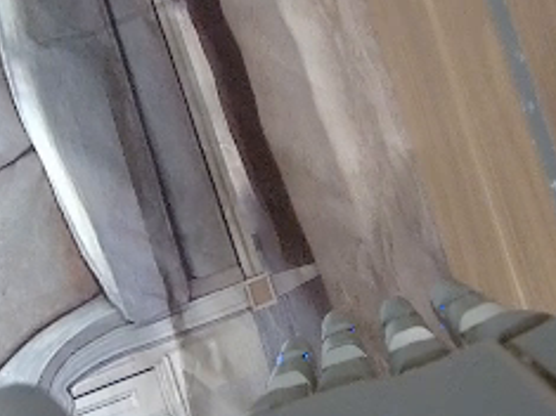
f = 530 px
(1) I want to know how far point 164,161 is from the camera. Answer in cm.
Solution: 53.0 centimeters
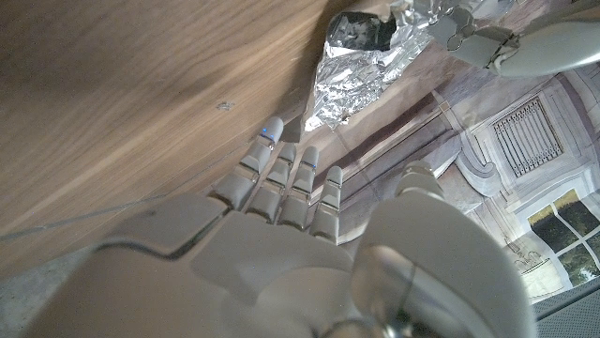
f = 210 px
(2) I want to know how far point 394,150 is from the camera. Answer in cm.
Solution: 67.1 centimeters
